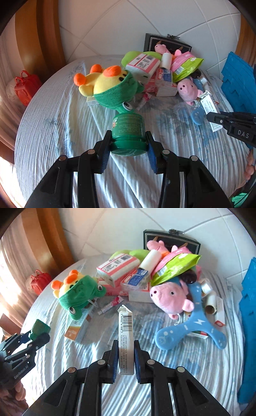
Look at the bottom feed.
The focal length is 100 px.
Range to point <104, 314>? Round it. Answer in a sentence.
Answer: It's 12 in away.
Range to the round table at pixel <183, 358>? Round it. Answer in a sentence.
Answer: It's 8 in away.
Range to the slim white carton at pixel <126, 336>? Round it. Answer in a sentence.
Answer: It's 4 in away.
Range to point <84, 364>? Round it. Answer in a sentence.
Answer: It's 9 in away.
